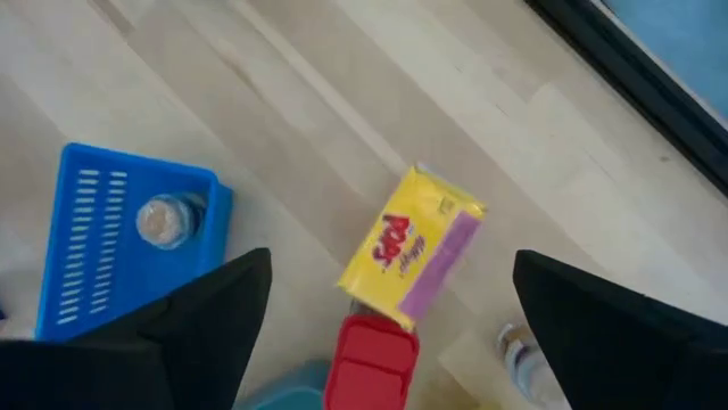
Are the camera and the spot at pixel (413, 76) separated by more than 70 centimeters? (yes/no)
no

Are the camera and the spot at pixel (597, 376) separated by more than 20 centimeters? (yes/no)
no

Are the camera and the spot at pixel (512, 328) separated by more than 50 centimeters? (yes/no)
no

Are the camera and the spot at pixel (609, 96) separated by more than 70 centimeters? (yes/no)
no

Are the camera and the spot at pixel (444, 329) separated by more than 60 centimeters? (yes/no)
no

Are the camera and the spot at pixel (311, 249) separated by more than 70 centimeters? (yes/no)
no

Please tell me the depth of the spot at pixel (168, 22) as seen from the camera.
30.1 centimeters

